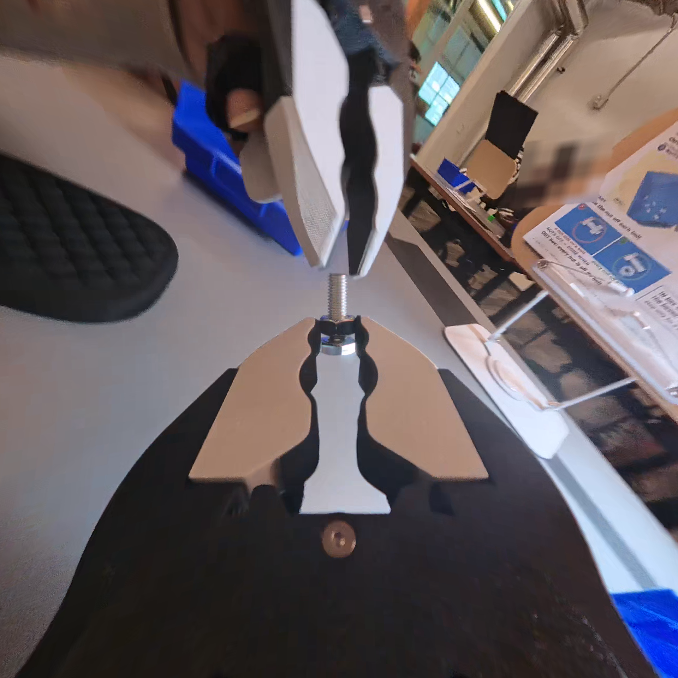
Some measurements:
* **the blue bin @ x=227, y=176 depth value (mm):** 335
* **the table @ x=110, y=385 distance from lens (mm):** 179
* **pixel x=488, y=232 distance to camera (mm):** 1661
